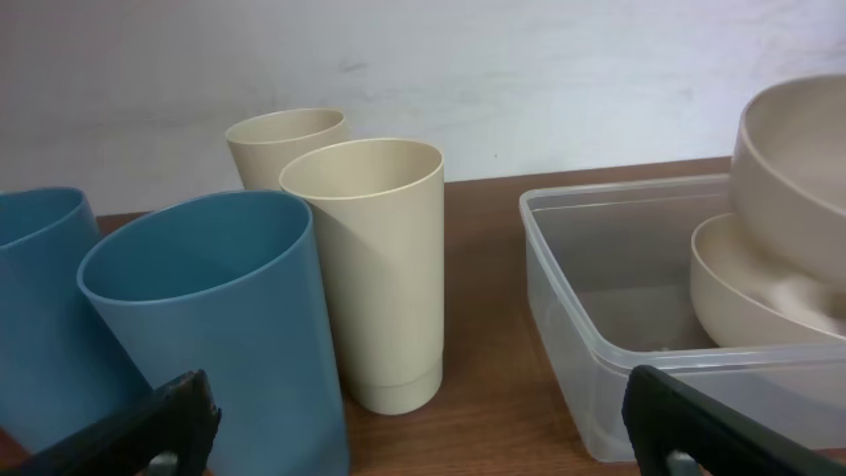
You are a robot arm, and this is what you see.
Was the camera aimed too far left to have the blue cup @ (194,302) centred?
no

If you stood in front of the camera, facing it, which way, left or right, would you turn your head to look straight at the blue cup?
right

Would tapping the container @ (610,230) from the left move it closer to the middle of the image?
no

